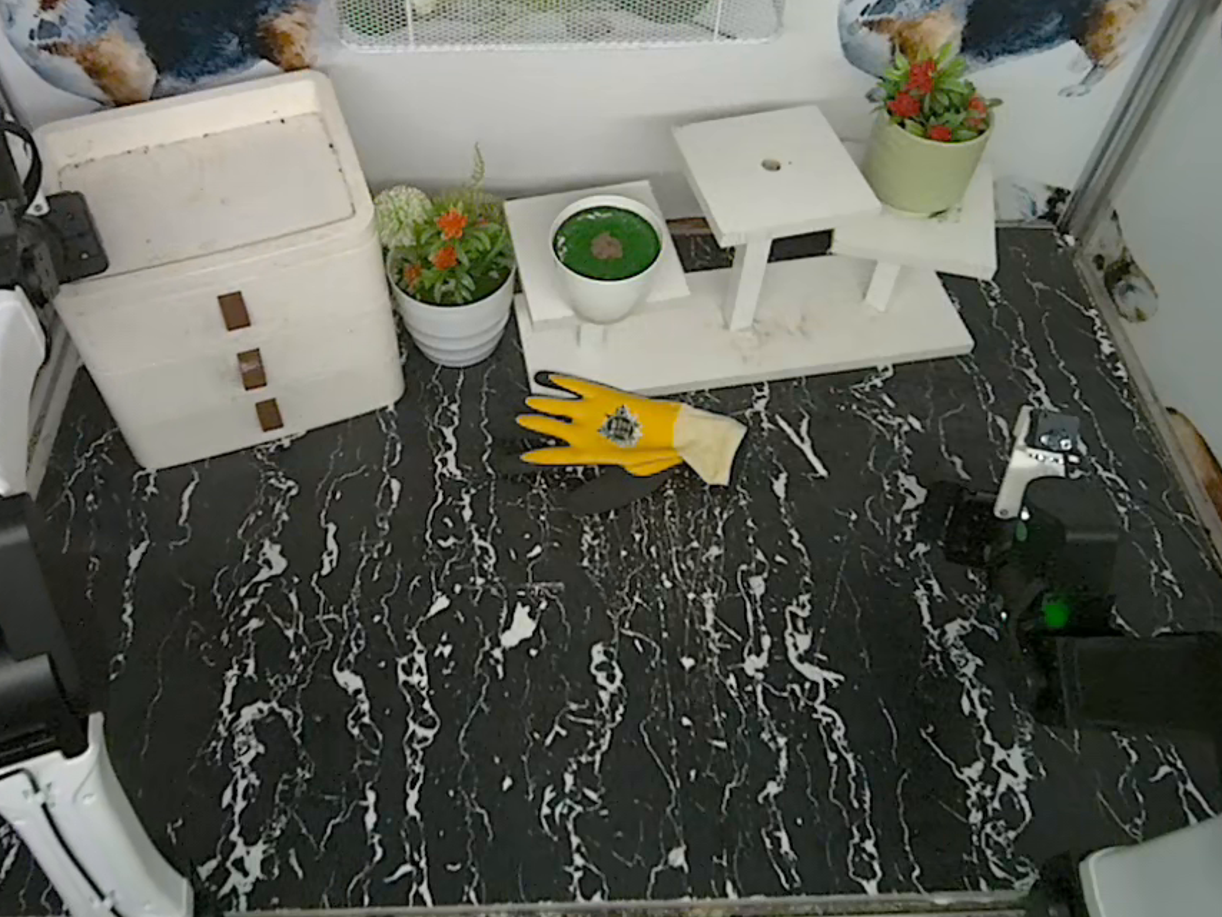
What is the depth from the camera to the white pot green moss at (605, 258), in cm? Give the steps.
Actual size: about 11.6 cm
Edges: (605, 192), (605, 324)
Size in pixels = 324 - 192 = 132 px
Focal length: about 1070 px
Depth = focal length * actual size / size in pixels = 1070 * 11.6 / 132 = 94.0 cm
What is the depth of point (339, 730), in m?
0.880
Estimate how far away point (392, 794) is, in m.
0.850
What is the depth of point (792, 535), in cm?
99.3
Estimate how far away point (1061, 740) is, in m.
0.871
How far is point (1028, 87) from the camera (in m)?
1.118
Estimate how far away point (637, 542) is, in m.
0.988
